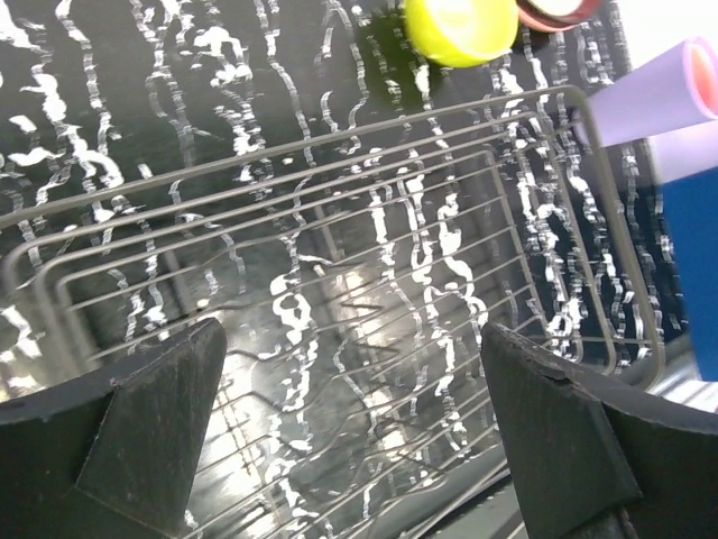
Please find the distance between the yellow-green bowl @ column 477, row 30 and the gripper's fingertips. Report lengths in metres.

0.376 metres, roughly.

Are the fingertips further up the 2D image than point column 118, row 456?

Yes.

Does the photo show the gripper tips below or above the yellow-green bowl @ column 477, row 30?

In the photo, the gripper tips are below the yellow-green bowl @ column 477, row 30.

